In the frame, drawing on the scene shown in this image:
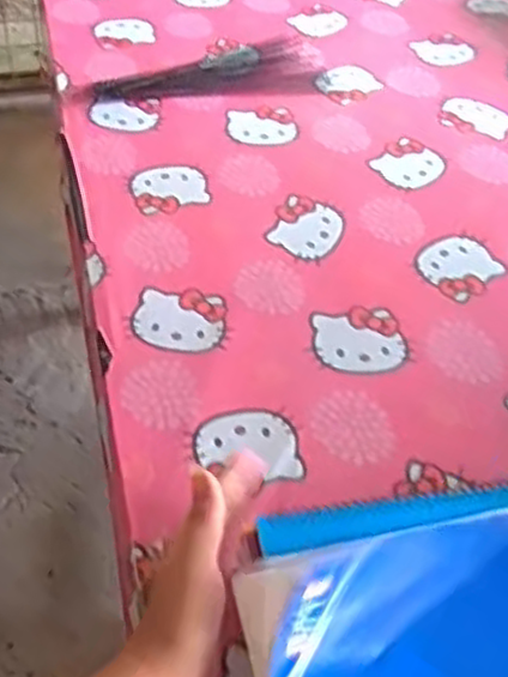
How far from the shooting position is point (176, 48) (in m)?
1.011

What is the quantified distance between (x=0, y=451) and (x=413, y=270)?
1.121m

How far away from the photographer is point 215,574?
445 millimetres

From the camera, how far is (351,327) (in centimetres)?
71.2

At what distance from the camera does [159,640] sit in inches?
16.89

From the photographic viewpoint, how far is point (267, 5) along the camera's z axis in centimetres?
110.0

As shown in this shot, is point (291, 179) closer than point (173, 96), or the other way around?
point (291, 179)

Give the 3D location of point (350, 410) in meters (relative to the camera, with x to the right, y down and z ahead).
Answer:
(0.076, 0.056, 0.652)

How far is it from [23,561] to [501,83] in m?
1.116

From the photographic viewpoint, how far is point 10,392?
5.643ft

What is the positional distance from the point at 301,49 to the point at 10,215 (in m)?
0.996

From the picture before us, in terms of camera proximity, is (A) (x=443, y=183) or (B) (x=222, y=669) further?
(A) (x=443, y=183)

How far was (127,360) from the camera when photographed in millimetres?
664

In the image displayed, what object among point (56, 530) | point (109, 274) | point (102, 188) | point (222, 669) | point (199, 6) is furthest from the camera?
point (56, 530)

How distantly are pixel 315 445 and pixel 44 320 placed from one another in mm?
1332

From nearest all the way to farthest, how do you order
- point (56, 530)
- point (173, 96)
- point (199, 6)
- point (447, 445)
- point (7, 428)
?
point (447, 445)
point (173, 96)
point (199, 6)
point (56, 530)
point (7, 428)

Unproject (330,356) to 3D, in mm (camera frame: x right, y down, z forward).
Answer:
(63, 15, 689)

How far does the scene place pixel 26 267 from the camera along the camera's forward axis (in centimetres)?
188.6

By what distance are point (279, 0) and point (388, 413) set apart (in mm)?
701

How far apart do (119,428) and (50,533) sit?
0.970m

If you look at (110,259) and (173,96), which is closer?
(110,259)

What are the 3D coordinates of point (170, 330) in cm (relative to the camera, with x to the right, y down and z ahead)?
(-7.1, -0.7, 69.3)

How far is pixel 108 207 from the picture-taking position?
786mm
